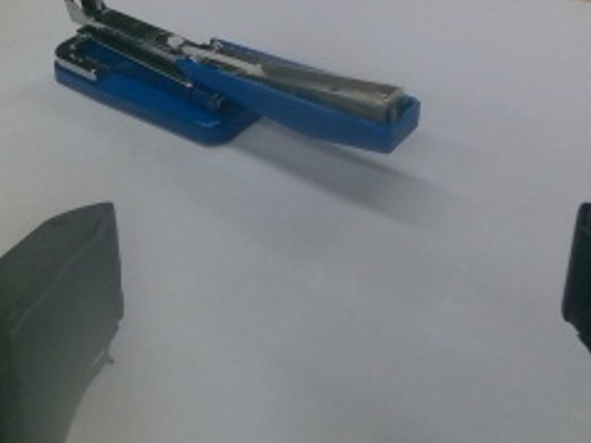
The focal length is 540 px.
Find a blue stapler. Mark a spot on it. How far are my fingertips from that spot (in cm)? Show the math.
Where the fingertips would meet: pixel (335, 223), depth ≈ 11.2 cm
Blue stapler: pixel (201, 87), depth ≈ 24.8 cm
Forward = object depth − fingertip depth = 24.8 − 11.2 = 13.6 cm
Right of the fingertips ≈ -5.1 cm
Down from the fingertips ≈ -5.5 cm
Total distance = √(forward² + right² + down²) = √(13.6² + (-5.1)² + (-5.5)²) = 15.5 cm
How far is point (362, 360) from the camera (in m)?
0.16
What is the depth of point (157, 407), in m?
0.16
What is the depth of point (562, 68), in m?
0.27
